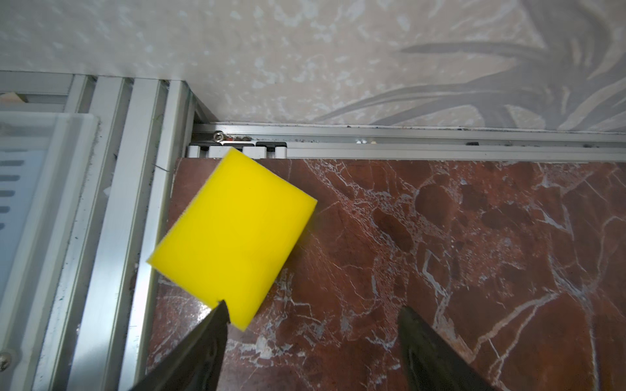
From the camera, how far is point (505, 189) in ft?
0.639

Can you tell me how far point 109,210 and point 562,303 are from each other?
351 mm

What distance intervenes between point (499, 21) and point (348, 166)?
14.0 cm

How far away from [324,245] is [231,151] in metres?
0.093

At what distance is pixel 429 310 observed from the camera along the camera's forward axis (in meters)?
0.163

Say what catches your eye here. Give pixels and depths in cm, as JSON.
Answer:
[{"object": "yellow sponge", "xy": [233, 233], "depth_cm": 13.6}]

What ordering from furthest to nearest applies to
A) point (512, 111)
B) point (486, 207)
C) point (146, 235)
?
point (512, 111) → point (486, 207) → point (146, 235)

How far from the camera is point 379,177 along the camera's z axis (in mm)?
188

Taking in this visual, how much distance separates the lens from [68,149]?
167 mm

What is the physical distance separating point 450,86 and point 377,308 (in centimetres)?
19.6

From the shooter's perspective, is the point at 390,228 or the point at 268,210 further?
the point at 390,228

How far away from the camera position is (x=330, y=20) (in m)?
0.150

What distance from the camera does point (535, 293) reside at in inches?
6.77

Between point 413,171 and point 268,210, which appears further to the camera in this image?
point 413,171

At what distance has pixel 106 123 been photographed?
0.584ft

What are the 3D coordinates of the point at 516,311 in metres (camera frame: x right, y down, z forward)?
(0.156, 0.084, 0.167)

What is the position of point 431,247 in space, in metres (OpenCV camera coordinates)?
(0.095, 0.040, 0.175)

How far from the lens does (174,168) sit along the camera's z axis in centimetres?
17.6
